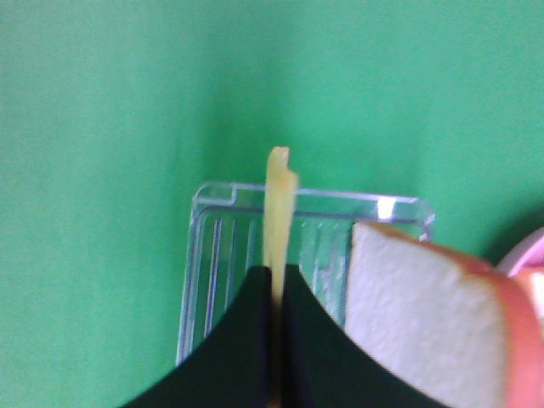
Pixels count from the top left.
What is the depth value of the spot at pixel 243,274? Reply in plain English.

The spot at pixel 243,274 is at a depth of 28.4 cm.

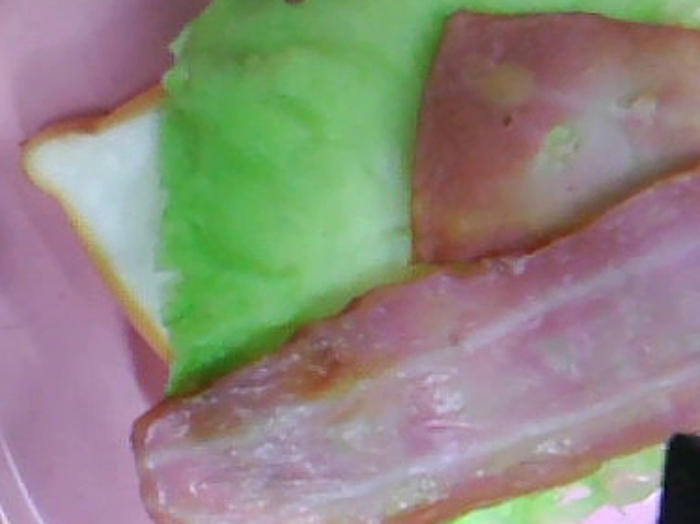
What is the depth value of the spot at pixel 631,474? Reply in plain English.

The spot at pixel 631,474 is at a depth of 17.2 cm.

